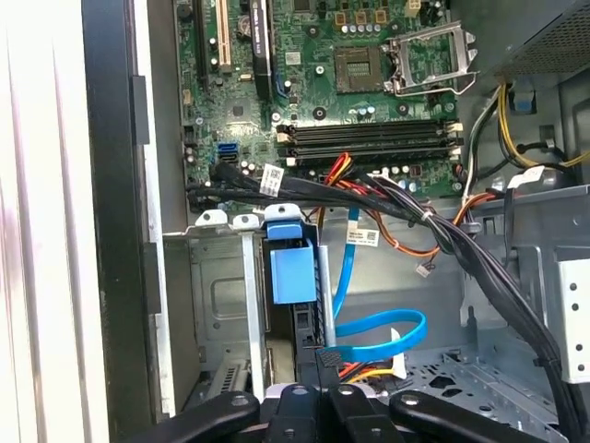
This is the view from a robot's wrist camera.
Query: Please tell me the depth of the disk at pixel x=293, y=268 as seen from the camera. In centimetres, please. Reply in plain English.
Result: From the viewpoint of this photo, the disk at pixel x=293, y=268 is 17.7 centimetres away.
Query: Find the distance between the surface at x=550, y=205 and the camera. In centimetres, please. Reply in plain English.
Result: The depth at the surface at x=550, y=205 is 22.4 centimetres.
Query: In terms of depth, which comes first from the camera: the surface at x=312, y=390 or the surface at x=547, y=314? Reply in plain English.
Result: From the camera's viewpoint, the closer of the surface at x=312, y=390 and the surface at x=547, y=314 is the surface at x=312, y=390.
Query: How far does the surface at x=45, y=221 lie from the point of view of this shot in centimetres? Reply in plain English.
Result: The camera sees the surface at x=45, y=221 at a depth of 32.5 centimetres.
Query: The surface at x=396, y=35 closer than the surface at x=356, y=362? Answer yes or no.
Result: no
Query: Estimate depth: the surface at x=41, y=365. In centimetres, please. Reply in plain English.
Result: The surface at x=41, y=365 has a depth from the camera of 32.2 centimetres.
